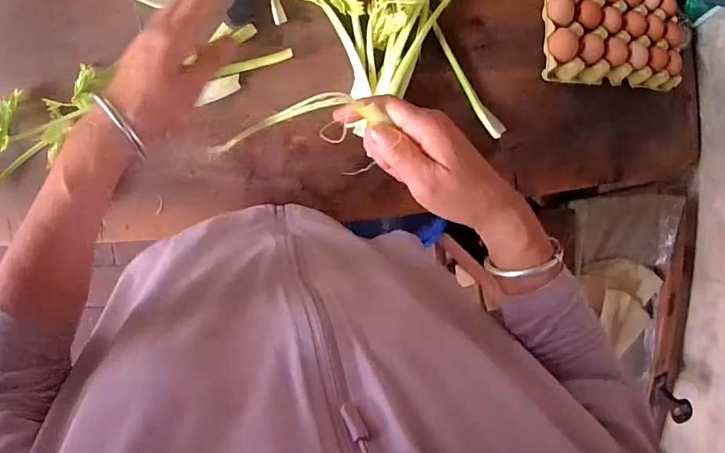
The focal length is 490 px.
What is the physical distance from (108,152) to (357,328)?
0.183 m

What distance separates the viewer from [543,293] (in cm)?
33.0

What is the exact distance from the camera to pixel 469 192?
29.7cm

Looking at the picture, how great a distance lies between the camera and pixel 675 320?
834mm

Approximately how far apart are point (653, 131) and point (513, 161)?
329 millimetres

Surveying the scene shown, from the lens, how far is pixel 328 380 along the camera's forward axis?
252 mm

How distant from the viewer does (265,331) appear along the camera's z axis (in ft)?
0.934

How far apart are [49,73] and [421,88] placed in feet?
1.612

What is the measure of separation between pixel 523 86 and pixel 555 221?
0.712ft

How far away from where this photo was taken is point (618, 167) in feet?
2.429

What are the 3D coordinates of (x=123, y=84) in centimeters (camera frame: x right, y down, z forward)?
(-15.2, -8.6, 27.0)

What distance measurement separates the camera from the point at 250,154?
0.568 metres

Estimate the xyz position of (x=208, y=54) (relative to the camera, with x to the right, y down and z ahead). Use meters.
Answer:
(-0.102, -0.113, 0.295)

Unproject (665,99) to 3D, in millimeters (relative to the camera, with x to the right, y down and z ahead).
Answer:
(558, -202, 733)

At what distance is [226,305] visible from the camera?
0.318 meters

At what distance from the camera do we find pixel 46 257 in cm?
24.6
